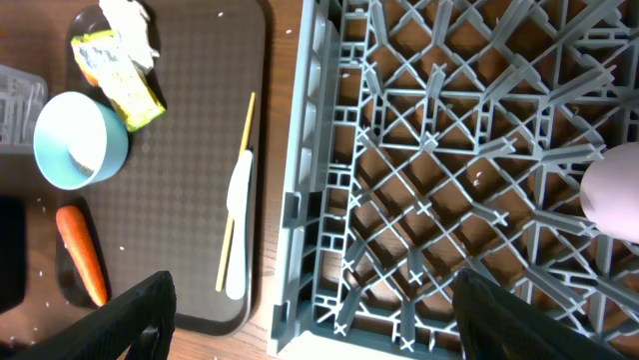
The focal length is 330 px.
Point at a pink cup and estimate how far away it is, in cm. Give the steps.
Pixel: (614, 190)
Opposite edges: (609, 149), (609, 235)
Apparent size = 235 − 149 = 86 px
True size ≈ 6.5 cm
Distance = focal length × true size / apparent size = 330 × 6.5 / 86 = 24.9 cm
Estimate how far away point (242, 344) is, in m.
0.387
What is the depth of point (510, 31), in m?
0.295
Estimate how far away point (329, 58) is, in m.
0.316
